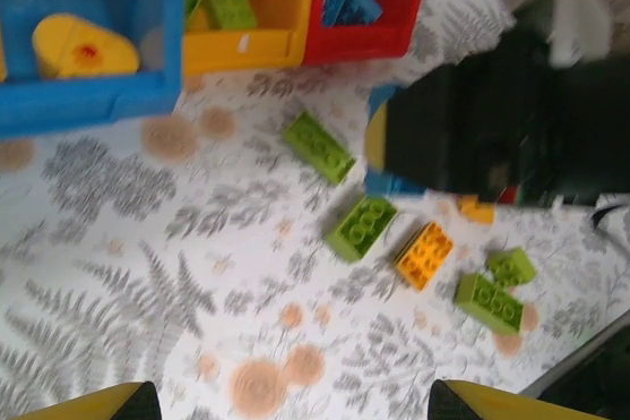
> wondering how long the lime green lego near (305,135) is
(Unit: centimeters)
Approximately 6.3 centimeters.
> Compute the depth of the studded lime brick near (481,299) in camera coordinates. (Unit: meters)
Approximately 0.396 meters.
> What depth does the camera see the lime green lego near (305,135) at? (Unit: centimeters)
Approximately 37.3 centimeters.
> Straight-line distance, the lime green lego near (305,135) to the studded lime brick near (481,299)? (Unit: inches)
Approximately 8.5 inches.
